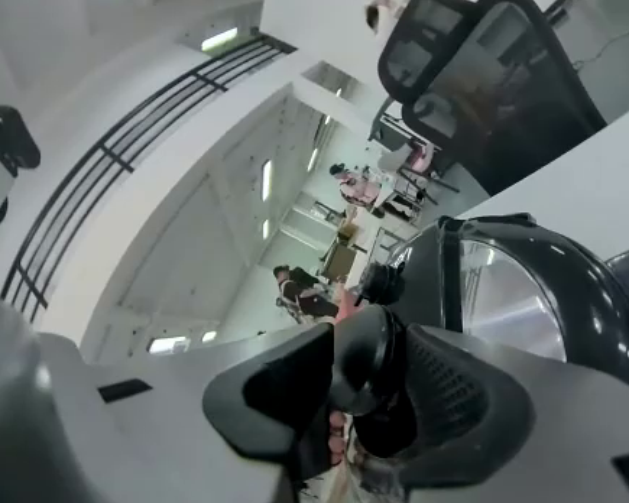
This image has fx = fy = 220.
How much depth separates the spot at 516,140 from the spot at 194,258?
(A) 6.84 m
(B) 3.52 m
(B)
Find the depth of the spot at 334,116.
(A) 1.02 m
(B) 2.95 m
(C) 1.73 m
(D) 5.02 m
(B)
What distance separates the spot at 194,258 from the spot at 167,230?
(A) 2.35 m
(B) 1.22 m
(B)
Estimate depth: the spot at 167,230.
(A) 2.77 m
(B) 3.98 m
(C) 5.70 m
(D) 1.93 m
(A)
